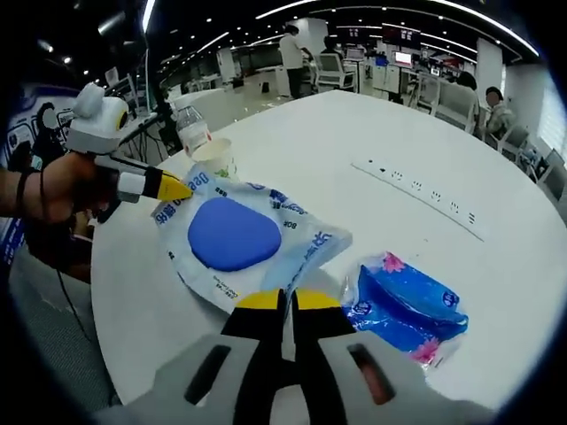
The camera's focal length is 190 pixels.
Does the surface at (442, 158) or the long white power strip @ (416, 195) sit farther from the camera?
The surface at (442, 158).
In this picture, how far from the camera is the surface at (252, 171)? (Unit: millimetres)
357 mm.
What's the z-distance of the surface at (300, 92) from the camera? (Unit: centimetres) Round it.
311 cm.
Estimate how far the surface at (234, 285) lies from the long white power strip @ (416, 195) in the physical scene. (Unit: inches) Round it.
12 in.
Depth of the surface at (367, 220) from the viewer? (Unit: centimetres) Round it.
24 cm.
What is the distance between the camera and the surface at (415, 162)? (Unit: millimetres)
321 mm.
